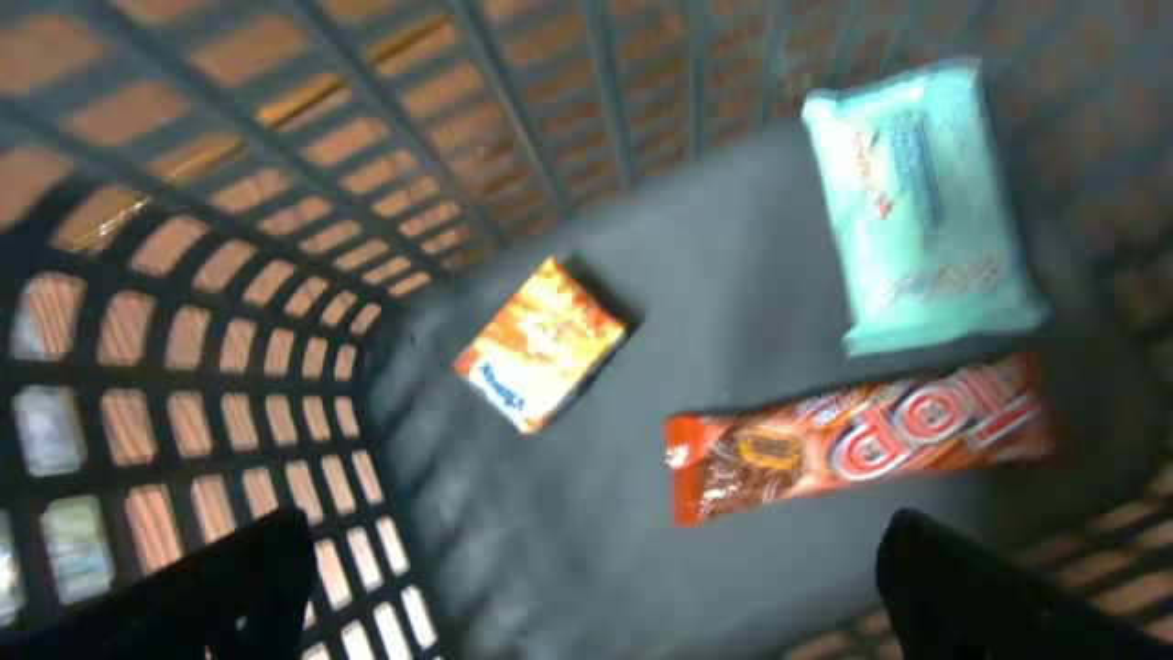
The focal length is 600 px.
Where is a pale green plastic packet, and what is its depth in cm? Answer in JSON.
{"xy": [930, 257], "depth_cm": 27.4}
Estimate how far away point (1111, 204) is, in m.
0.256
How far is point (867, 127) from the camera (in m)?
0.285
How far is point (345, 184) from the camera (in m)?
0.211
